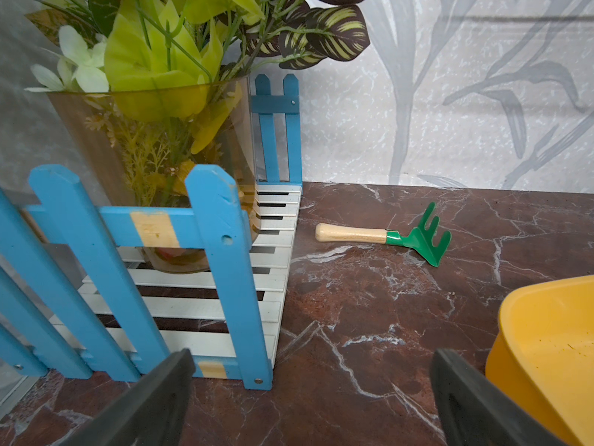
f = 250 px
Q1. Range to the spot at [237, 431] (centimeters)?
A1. About 17.8 centimeters

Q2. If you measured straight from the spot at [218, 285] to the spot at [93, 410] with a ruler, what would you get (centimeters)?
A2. About 15.5 centimeters

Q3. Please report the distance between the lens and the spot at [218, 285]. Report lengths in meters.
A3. About 0.140 meters

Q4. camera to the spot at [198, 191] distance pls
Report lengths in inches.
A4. About 4.3 inches

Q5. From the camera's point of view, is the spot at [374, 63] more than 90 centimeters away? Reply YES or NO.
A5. NO

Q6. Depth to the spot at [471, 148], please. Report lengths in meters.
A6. About 0.422 meters

